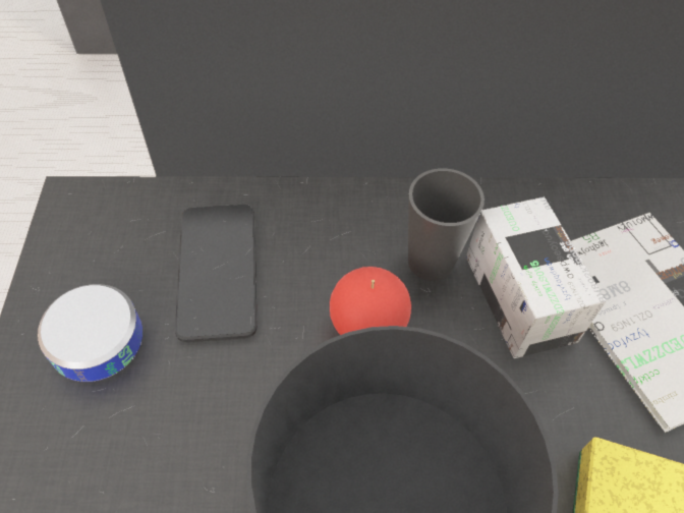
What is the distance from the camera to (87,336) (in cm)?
55.7

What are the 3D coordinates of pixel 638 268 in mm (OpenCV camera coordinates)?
(289, 11, 641)

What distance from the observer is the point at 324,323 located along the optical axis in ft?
2.000

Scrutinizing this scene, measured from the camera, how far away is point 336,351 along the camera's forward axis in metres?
0.485

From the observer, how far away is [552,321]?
546 millimetres

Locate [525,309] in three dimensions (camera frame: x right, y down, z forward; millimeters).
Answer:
(153, 45, 547)

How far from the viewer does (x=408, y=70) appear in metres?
1.018

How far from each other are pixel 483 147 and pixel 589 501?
771 mm

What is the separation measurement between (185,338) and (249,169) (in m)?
0.654

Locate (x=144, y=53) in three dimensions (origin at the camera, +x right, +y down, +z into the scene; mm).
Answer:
(-302, -310, 982)

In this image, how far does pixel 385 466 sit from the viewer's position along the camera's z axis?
1.741ft

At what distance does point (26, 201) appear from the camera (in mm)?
1899

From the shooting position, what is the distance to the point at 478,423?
0.528 metres

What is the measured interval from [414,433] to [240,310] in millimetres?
193

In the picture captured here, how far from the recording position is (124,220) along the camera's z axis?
67.4cm

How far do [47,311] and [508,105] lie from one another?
2.619 ft

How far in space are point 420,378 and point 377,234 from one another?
7.34 inches

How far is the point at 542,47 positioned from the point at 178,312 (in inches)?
27.50
